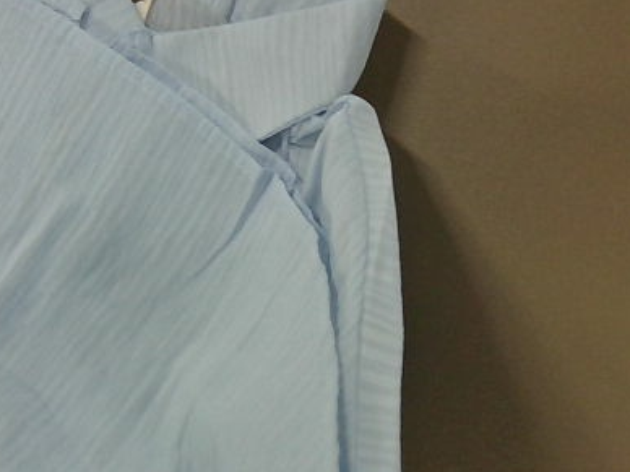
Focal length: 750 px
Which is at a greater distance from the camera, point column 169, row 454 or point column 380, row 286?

point column 169, row 454

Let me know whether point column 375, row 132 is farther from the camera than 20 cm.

yes

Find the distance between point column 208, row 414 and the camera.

about 30.7 cm

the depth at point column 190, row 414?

about 31.5 cm

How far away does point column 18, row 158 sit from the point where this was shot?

about 34.3 cm

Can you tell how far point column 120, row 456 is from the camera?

about 33.0 cm

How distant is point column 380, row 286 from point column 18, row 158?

about 20.0 cm

